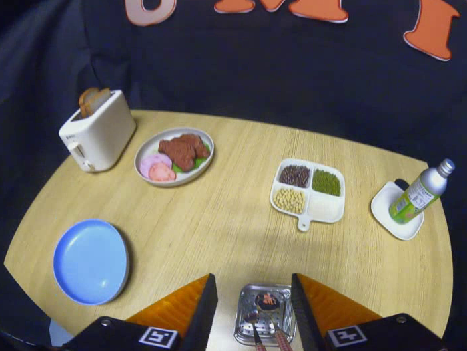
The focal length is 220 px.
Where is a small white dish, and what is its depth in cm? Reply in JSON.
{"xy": [404, 230], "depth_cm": 37.6}
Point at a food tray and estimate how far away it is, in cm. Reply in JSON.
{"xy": [324, 206], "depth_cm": 40.7}
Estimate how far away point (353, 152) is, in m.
0.544
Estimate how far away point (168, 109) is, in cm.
78.4
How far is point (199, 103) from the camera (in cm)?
72.2
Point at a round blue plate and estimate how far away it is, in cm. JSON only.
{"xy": [90, 256], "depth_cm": 33.4}
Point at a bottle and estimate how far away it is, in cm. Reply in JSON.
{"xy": [425, 190], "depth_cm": 29.6}
